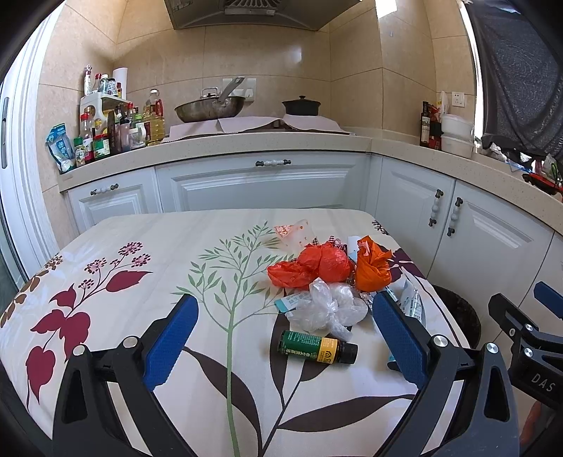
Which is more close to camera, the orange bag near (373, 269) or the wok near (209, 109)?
The orange bag
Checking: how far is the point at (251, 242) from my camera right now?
Around 37.7 cm
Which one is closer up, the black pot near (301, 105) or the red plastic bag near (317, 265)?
The red plastic bag
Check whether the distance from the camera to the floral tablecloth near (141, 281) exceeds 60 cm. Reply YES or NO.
NO
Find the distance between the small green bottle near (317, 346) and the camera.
Around 16.8 cm
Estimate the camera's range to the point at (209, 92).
Around 76.4 cm
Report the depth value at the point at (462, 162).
Around 40.1 cm
